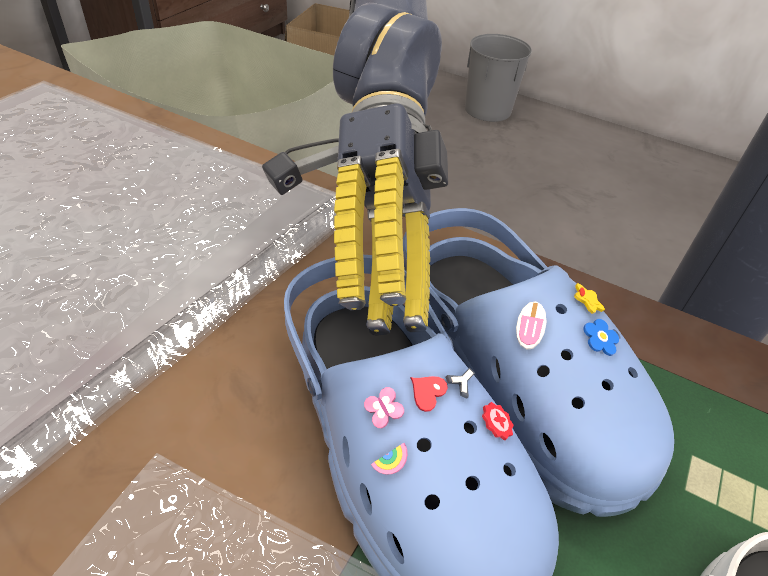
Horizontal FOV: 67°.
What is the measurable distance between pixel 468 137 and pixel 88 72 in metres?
1.440

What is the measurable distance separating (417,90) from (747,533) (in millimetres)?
437

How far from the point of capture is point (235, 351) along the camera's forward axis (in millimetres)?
544

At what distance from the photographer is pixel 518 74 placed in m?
2.259

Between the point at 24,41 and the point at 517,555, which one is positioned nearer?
the point at 517,555

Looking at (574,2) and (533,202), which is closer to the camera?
(533,202)

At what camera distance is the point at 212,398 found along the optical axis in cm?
50.6

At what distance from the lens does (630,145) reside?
232.9cm

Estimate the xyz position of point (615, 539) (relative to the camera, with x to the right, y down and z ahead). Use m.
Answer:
(0.176, 0.191, 0.442)

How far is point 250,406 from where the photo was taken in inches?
19.80

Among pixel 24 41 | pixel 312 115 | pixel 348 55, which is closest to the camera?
pixel 348 55

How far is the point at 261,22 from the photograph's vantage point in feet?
8.739

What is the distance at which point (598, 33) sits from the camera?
227.1 centimetres

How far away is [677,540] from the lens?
0.444 m

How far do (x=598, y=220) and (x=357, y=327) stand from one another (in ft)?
5.399

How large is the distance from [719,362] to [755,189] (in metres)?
0.261

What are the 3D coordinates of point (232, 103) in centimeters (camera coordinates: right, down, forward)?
(-45.4, -55.3, 174.4)

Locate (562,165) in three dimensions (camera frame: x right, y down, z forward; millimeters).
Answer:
(672, -461, 2193)

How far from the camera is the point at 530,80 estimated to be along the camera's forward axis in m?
2.518

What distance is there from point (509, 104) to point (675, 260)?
92.9 centimetres

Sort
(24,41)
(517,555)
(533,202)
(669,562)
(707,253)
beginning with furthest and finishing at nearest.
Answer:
1. (24,41)
2. (533,202)
3. (707,253)
4. (669,562)
5. (517,555)

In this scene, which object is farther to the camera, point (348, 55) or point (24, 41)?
point (24, 41)

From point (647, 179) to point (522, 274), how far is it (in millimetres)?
1850
